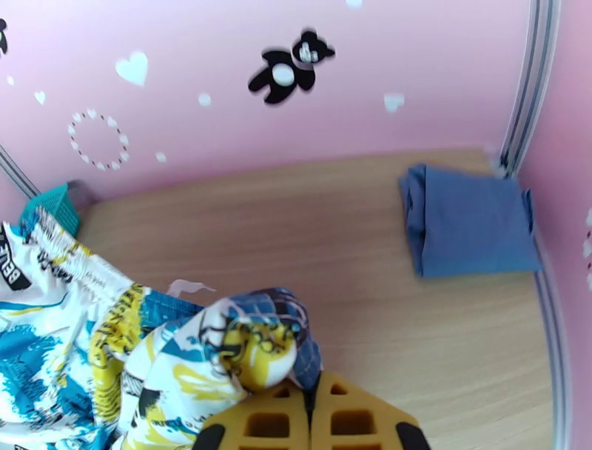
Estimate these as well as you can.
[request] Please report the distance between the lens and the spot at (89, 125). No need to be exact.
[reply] 47 cm
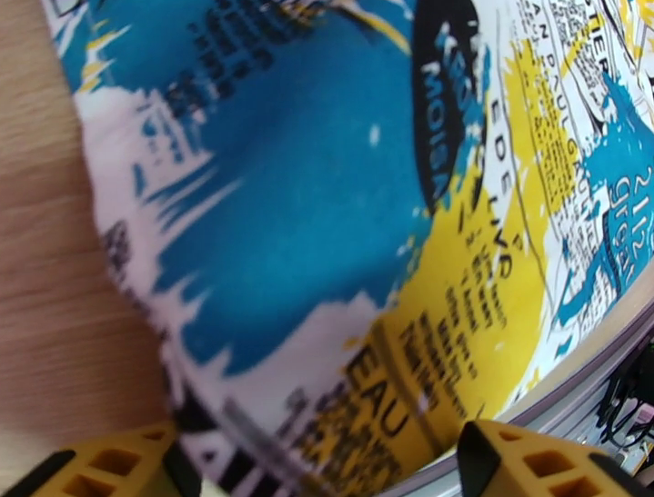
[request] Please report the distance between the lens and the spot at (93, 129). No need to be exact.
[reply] 6 cm
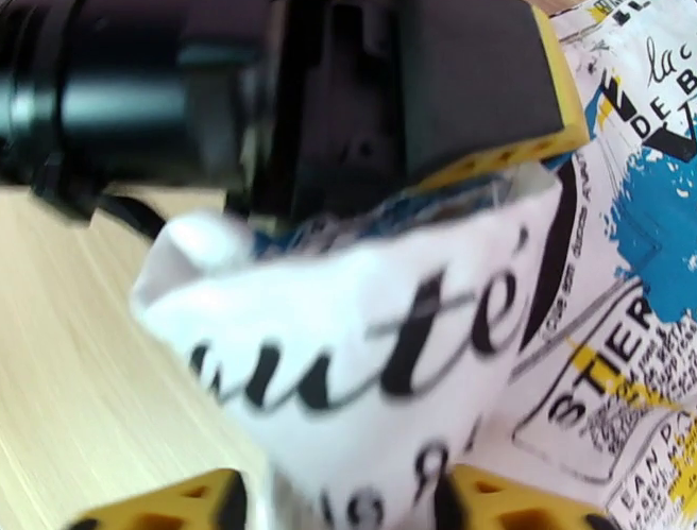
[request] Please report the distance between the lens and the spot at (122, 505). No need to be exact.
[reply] 7 cm
